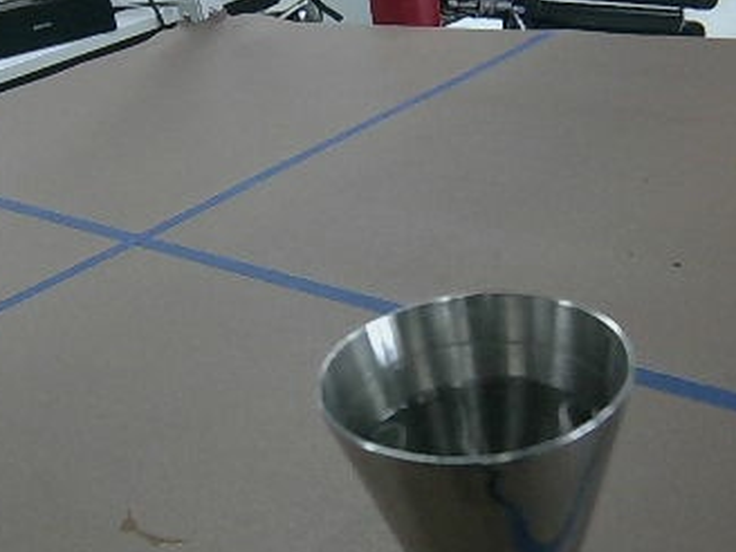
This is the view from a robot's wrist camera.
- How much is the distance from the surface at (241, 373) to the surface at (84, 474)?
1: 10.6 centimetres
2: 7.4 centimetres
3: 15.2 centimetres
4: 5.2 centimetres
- 2
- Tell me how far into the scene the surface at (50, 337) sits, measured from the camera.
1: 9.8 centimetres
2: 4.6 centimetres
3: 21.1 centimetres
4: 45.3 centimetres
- 4
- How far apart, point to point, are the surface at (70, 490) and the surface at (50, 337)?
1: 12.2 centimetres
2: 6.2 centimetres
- 1
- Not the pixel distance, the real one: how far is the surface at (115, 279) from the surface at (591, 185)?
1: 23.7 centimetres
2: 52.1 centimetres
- 1
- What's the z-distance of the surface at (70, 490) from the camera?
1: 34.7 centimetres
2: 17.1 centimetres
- 1
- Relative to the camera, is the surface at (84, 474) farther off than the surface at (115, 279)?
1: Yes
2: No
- 2
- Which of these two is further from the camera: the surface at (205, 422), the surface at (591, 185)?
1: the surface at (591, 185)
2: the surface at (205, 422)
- 1
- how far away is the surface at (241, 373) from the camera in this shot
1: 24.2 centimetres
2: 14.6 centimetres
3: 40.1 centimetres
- 3
